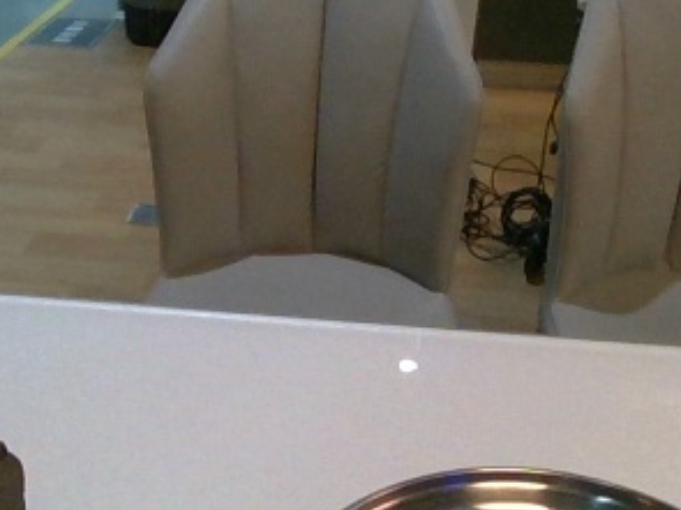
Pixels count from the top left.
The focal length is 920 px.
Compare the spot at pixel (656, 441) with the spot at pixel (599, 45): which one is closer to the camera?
the spot at pixel (656, 441)

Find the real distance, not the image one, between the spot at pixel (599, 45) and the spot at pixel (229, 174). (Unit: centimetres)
about 57 cm

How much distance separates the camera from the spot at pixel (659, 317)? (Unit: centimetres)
about 136 cm

